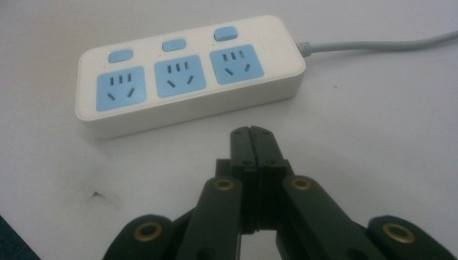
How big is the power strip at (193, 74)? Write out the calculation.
Real size ~ 16.4 cm
Edges: (77, 98), (299, 53)
Size in pixels = sqrt((299 - 77)**2 + (98 - 53)**2) = 227 px
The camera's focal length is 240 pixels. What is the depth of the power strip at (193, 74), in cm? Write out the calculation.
Distance = focal length * real size / size in pixels = 240 * 16.4 / 227 = 17.3 cm
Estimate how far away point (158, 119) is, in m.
0.171
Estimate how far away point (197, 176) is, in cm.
16.4
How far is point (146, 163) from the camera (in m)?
0.170
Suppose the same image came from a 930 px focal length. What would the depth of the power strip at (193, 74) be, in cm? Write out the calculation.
Distance = focal length * real size / size in pixels = 930 * 16.4 / 227 = 67.2 cm
